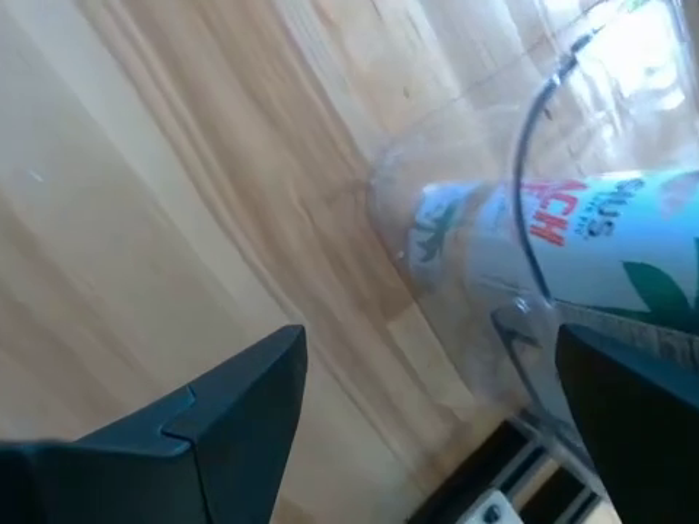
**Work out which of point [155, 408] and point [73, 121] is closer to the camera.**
The nearer one is point [155, 408].

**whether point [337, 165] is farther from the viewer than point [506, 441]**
Nope.

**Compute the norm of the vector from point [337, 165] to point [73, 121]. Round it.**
9 cm

